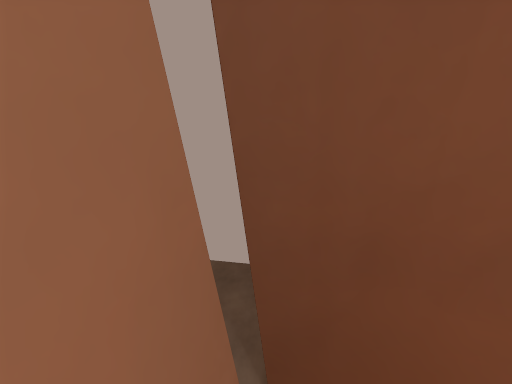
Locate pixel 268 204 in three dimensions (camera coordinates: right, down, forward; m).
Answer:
(0.021, 0.021, 0.327)

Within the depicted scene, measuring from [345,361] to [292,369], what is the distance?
0.137 metres

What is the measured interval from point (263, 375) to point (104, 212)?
0.790 m

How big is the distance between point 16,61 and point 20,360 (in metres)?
0.105

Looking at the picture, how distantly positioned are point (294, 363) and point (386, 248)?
0.378 m

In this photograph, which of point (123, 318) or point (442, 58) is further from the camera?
point (442, 58)

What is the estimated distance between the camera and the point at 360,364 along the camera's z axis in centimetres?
41.2

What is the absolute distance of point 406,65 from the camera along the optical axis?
219mm

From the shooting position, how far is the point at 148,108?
0.405ft

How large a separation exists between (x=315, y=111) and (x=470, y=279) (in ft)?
1.108

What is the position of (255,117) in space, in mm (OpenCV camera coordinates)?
(-1, -107, 281)

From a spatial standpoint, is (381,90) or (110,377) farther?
(381,90)

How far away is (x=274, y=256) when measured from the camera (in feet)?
1.195

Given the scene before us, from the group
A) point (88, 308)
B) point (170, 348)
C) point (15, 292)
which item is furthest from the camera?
point (170, 348)

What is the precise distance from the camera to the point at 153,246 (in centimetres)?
12.6

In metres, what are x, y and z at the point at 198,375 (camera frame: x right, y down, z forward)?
(-0.052, 0.164, 0.175)

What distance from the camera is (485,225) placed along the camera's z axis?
0.258m

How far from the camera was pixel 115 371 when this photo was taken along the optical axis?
0.101 m

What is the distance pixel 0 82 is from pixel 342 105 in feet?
0.913

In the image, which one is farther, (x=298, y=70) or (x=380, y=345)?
(x=380, y=345)

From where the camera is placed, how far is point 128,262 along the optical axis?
109 millimetres

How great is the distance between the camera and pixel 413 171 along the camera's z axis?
256mm

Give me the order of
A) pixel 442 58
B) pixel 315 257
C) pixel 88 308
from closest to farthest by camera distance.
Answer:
pixel 88 308 → pixel 442 58 → pixel 315 257
